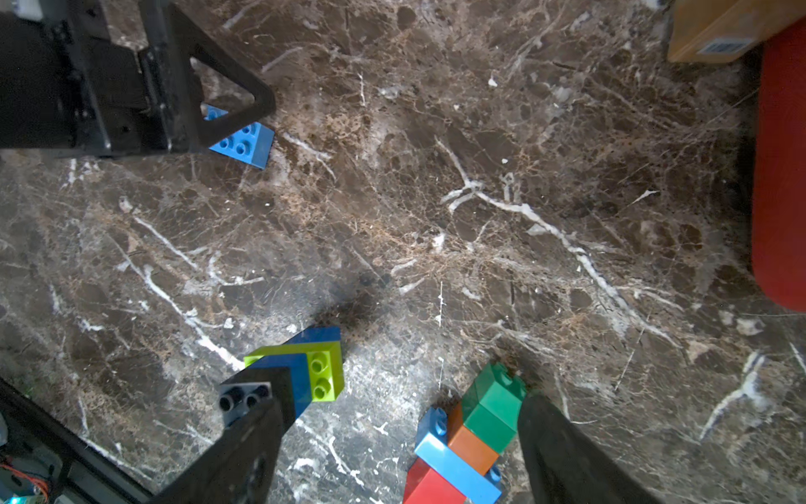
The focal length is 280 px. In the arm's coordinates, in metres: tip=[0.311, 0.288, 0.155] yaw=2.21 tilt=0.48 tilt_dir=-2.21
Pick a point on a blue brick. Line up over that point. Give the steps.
Blue brick: at (480, 487)
Going straight down, the gripper lands at: (428, 316)
Offset right in the picture ≈ 0.039 m
Offset up in the picture ≈ -0.106 m
Picture right, in the arm's axes = (cos(yaw), sin(yaw)) = (cos(2.21), sin(2.21)) = (-0.597, 0.803)
Picture up, in the arm's axes = (-sin(yaw), cos(yaw)) = (-0.803, -0.597)
Move = offset right × picture right + offset up × picture up = 0.039 × (-0.597, 0.803) + (-0.106) × (-0.803, -0.597) = (0.062, 0.095) m
Goal = tip + move = (0.311, 0.288) + (0.062, 0.095) = (0.373, 0.383) m
Distance to move = √(0.062² + 0.095²) = 0.113 m
Lined up to begin with (within 0.02 m)? 0.113 ≥ 0.02, so no
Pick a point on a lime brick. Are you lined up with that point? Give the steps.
Lime brick: at (325, 371)
Going straight down, the gripper lands at: (428, 316)
Offset right in the picture ≈ -0.064 m
Offset up in the picture ≈ -0.024 m
Picture right, in the arm's axes = (cos(yaw), sin(yaw)) = (cos(2.21), sin(2.21)) = (-0.597, 0.803)
Picture up, in the arm's axes = (-sin(yaw), cos(yaw)) = (-0.803, -0.597)
Move = offset right × picture right + offset up × picture up = -0.064 × (-0.597, 0.803) + (-0.024) × (-0.803, -0.597) = (0.057, -0.037) m
Goal = tip + move = (0.311, 0.288) + (0.057, -0.037) = (0.368, 0.251) m
Distance to move = √(0.057² + (-0.037)²) = 0.068 m
Lined up (within 0.02 m)? 0.068 ≥ 0.02, so no
